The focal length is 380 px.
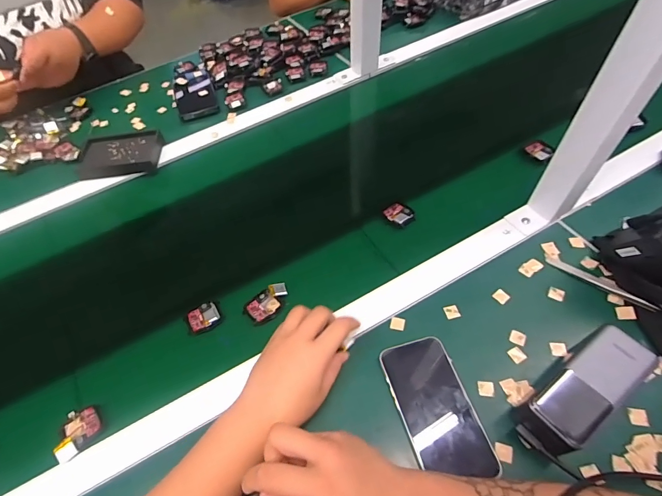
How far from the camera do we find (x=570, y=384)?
0.36 meters

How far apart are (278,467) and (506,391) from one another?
260 mm

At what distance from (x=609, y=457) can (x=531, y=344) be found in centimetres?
12.1

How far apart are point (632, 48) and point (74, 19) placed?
3.193ft

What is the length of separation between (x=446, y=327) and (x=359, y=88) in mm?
587

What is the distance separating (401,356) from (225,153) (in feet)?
1.60

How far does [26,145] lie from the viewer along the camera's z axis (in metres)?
0.67

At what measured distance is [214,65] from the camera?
792 millimetres

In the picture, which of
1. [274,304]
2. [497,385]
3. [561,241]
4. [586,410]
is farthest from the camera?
[561,241]

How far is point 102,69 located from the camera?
96.1 cm

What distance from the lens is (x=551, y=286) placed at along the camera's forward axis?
479mm

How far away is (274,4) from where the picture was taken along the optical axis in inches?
46.36

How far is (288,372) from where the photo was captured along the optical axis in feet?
1.16

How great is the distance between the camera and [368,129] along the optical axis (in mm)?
904

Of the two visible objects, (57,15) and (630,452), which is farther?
(57,15)

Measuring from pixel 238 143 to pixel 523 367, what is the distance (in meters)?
0.57

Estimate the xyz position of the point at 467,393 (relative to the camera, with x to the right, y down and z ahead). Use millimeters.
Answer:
(141, 153, 397)

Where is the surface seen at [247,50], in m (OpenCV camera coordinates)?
(-0.176, -0.406, 0.808)

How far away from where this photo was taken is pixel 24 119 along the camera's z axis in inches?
28.41

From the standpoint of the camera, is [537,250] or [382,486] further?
[537,250]

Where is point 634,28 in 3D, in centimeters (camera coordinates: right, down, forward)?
(26.3, -19.0, 36.4)

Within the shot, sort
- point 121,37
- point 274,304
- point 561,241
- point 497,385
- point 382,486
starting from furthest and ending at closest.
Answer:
point 121,37, point 561,241, point 274,304, point 497,385, point 382,486

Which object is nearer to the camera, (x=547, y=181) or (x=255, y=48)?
(x=547, y=181)
